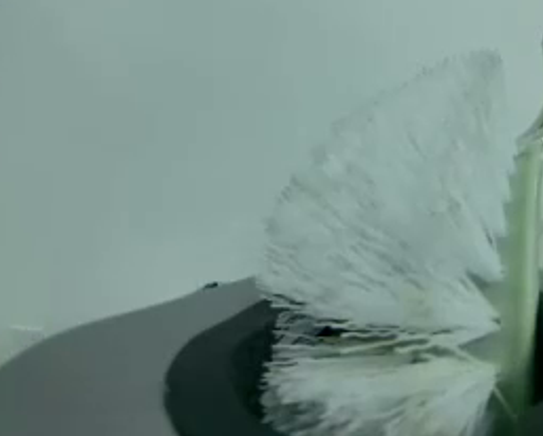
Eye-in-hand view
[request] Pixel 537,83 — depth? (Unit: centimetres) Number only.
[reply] 90.0
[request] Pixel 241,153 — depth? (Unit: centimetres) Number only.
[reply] 70.0
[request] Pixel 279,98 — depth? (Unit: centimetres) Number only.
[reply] 65.9
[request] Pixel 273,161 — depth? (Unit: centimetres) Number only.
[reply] 73.5
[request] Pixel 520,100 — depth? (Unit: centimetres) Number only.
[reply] 90.9
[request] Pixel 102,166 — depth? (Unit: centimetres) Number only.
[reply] 62.8
